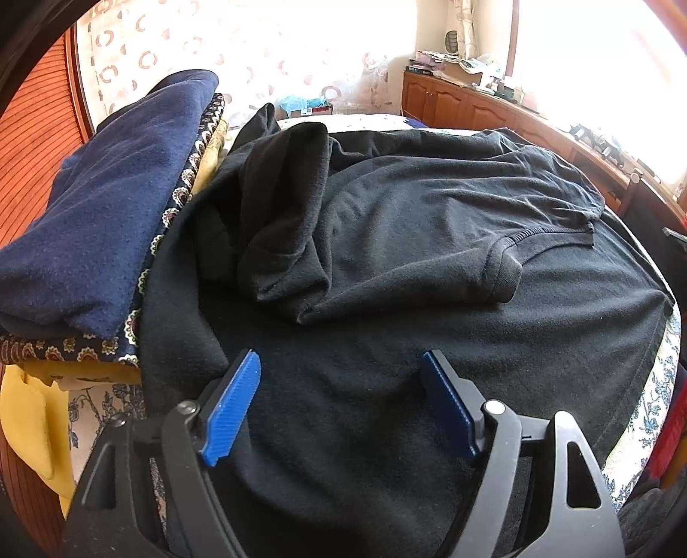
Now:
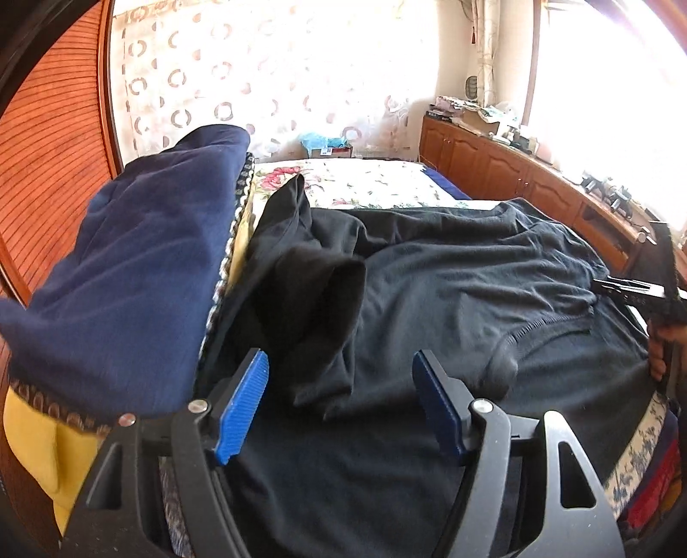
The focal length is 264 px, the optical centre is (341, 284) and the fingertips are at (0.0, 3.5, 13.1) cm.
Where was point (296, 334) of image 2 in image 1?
[259, 220]
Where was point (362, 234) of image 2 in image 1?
[336, 149]
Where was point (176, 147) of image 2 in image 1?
[145, 96]
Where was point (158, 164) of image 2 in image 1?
[127, 110]
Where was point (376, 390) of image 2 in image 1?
[359, 286]
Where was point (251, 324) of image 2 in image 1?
[214, 225]
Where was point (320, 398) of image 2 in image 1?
[290, 294]
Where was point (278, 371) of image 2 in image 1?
[239, 265]
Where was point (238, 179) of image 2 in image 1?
[205, 109]
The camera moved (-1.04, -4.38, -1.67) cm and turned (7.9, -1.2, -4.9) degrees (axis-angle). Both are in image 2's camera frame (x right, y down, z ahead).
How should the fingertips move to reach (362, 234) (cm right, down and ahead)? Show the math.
Same point in image 1: (336, 149)
Lens distortion: too large to triangulate
Depth by eye ~ 24.8 cm
Right of the camera = (x - centre x) * depth / focal length = (362 - 341) * 24.8 / 264 = 2.0 cm
Down from the camera = (y - centre y) * depth / focal length = (234 - 284) * 24.8 / 264 = -4.7 cm
From the fingertips = (right, down, depth) - fingertips = (2.0, -4.7, 24.8) - (0.0, 3.5, 13.1) = (2.0, -8.2, 11.7) cm
Would the fingertips close on that exact spot? no
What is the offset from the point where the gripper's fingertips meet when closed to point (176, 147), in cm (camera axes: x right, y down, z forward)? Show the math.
Same point in image 1: (145, 96)
Lens distortion: too large to triangulate
Depth by eye ~ 20.9 cm
Right of the camera ~ -17.3 cm
Down from the camera ~ -14.4 cm
From the fingertips = (right, down, depth) - fingertips = (-17.3, -14.4, 20.9) - (0.0, 3.5, 13.1) = (-17.3, -17.9, 7.8) cm
Would the fingertips close on that exact spot? no
